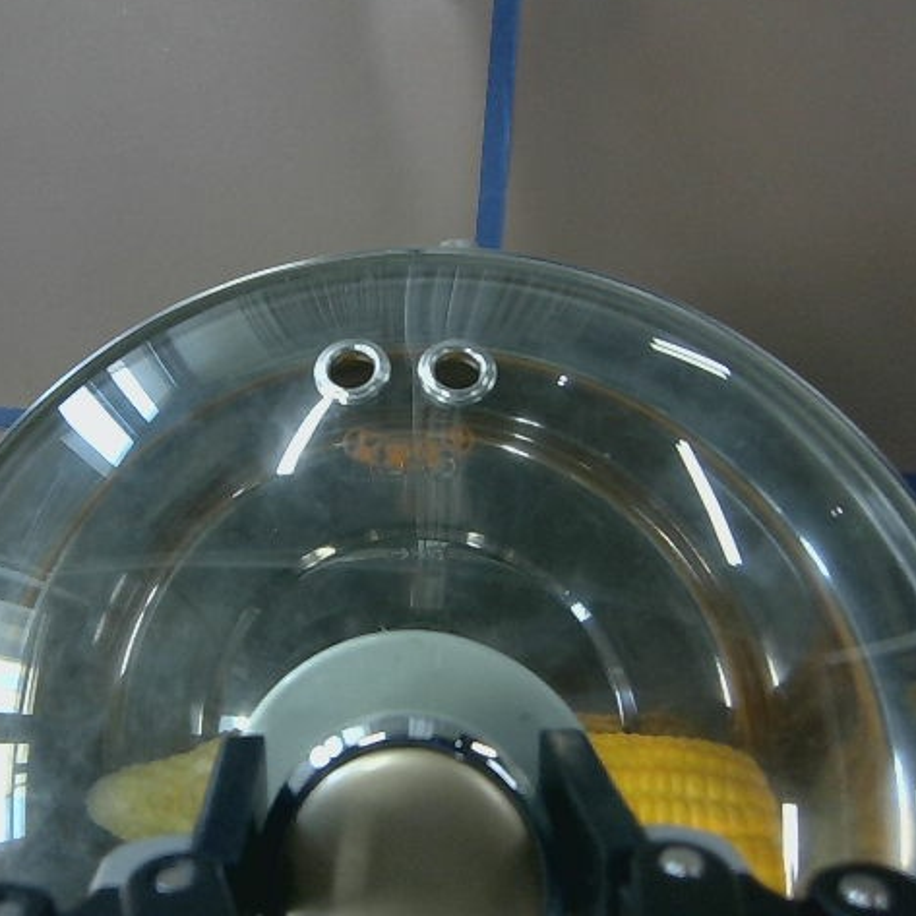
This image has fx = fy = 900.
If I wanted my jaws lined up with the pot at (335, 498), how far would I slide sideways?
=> Estimate: 0.5 in to the left.
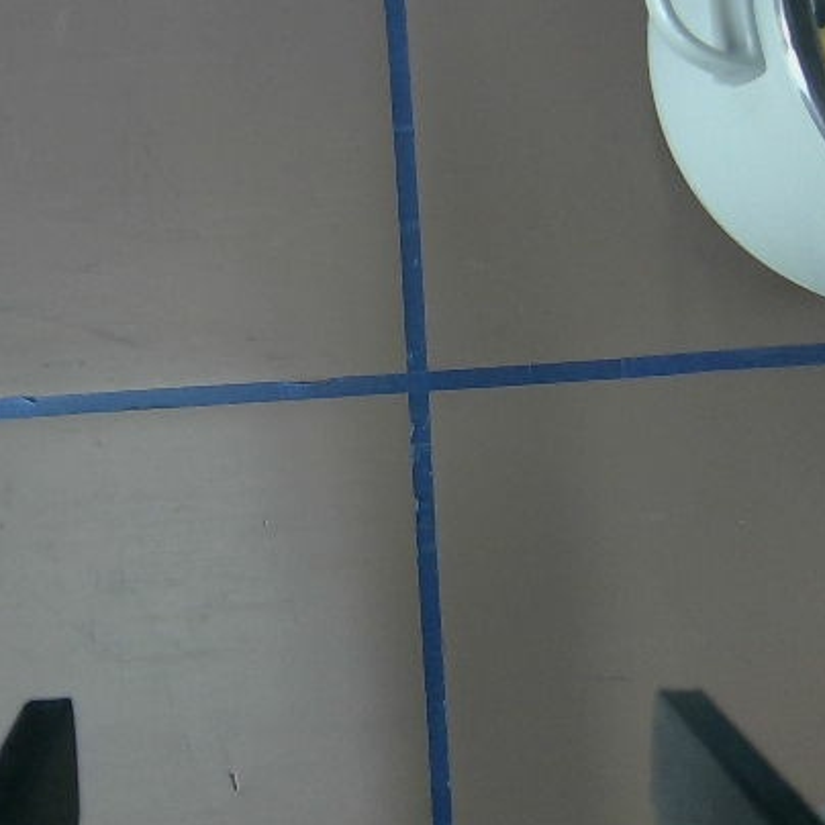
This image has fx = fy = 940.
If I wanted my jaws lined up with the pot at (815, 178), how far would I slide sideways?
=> Estimate: 6.9 in to the right.
